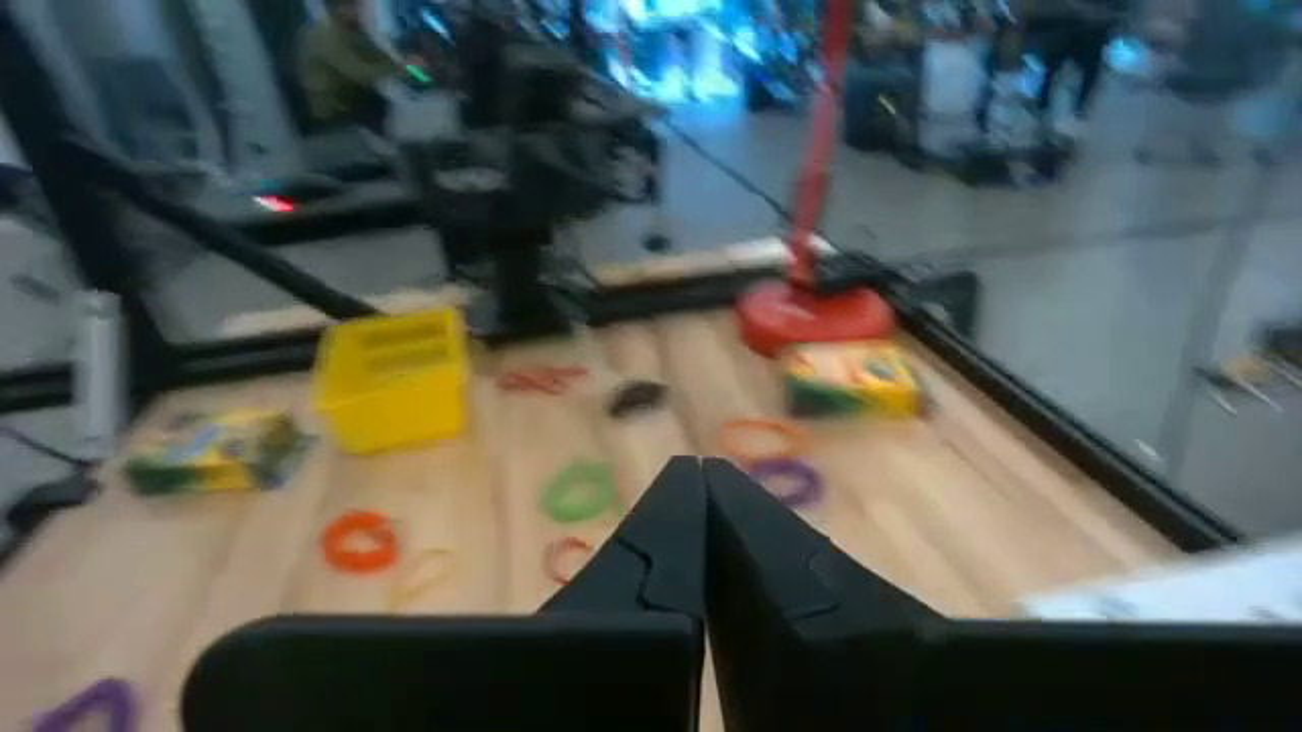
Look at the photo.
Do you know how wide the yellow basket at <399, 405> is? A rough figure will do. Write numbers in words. five inches
